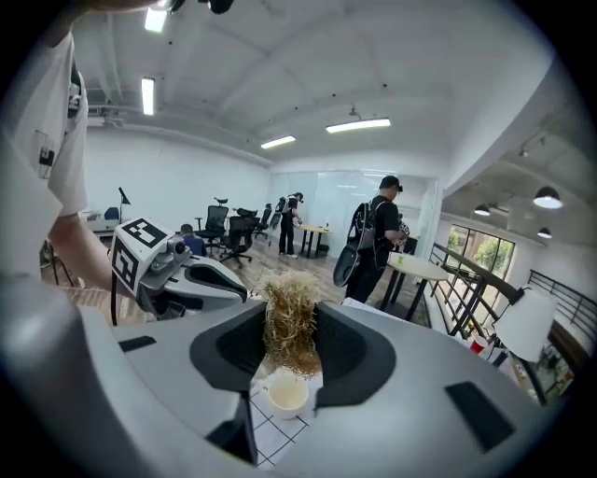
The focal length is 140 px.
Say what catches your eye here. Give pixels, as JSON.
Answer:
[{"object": "cup", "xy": [287, 393]}, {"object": "scrubber", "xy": [289, 321]}]

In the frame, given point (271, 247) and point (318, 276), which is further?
point (271, 247)

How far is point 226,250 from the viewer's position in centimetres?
310.7

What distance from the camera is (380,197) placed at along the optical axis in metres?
1.26

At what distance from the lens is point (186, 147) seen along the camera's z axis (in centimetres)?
324.7

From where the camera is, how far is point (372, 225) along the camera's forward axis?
1211 millimetres

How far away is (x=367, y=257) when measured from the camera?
4.193 ft

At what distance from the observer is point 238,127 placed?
3.77 metres

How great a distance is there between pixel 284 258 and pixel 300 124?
3636mm

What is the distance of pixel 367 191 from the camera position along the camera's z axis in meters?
3.18

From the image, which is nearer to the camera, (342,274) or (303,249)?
(342,274)

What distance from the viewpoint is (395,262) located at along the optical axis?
148.9 centimetres

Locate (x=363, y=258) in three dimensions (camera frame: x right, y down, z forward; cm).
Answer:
(69.0, 22.3, 131.8)

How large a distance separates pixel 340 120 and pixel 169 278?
163.33 inches

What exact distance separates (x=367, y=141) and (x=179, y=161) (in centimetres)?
525.5

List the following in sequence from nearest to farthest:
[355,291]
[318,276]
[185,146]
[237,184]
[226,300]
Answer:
[226,300] → [355,291] → [318,276] → [185,146] → [237,184]

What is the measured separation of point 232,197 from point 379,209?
15.573 feet

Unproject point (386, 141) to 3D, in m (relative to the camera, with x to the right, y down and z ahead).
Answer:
(2.236, -2.271, 2.691)
